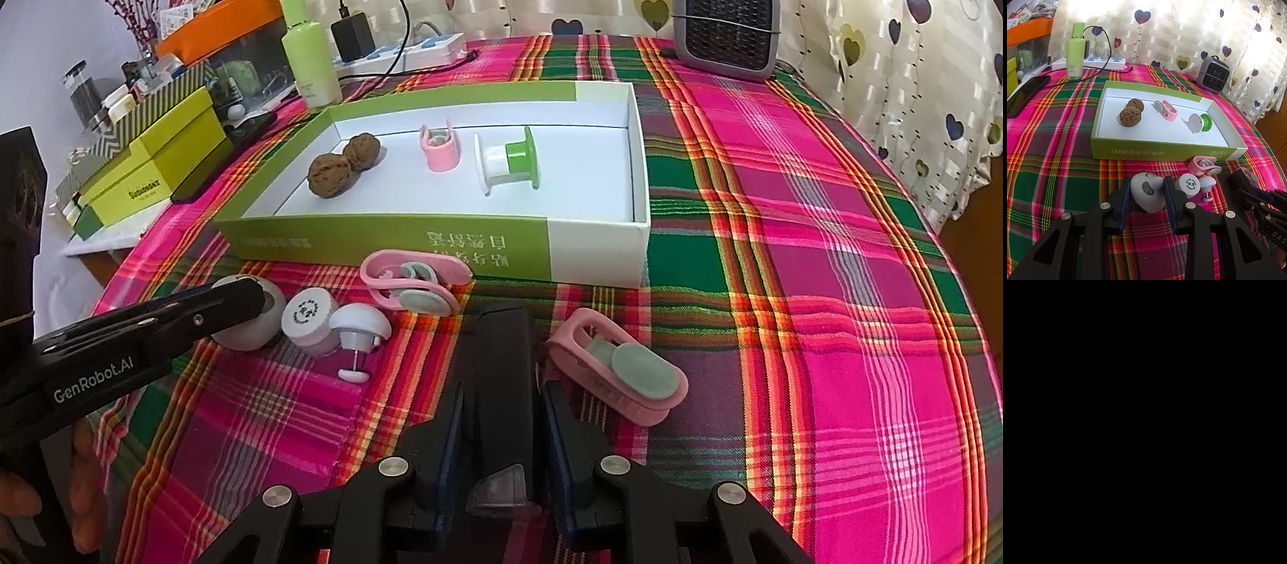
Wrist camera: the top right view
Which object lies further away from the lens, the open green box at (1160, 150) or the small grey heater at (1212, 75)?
The more distant is the small grey heater.
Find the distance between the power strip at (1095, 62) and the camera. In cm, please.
Around 33.8 cm.
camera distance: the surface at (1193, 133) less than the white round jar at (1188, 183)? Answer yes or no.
No.
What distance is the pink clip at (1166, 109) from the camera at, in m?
It's 0.222 m away.
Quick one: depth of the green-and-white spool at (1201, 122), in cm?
Roughly 20.2 cm from the viewpoint.
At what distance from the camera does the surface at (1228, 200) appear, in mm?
Around 145 mm.
